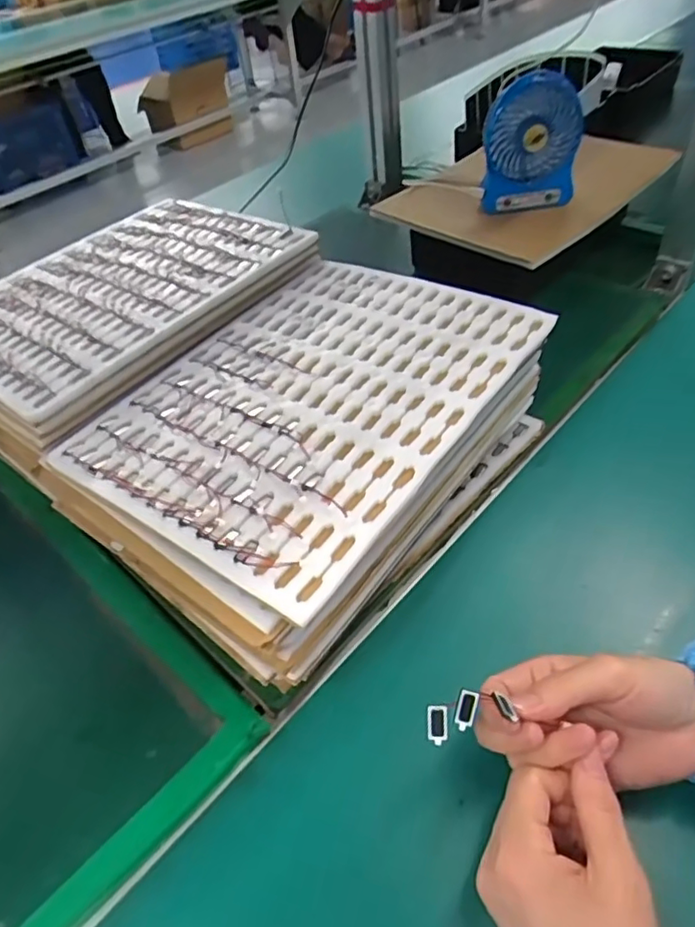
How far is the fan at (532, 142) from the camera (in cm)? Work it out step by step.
Edge pixels: (533, 70), (533, 210)
Physical span ≈ 15.3 cm
Span in pixels = 210 − 70 = 140 px
Focal length ≈ 600 px
Depth = focal length × physical span ÷ span in pixels = 600 × 15.3 ÷ 140 = 65.6 cm
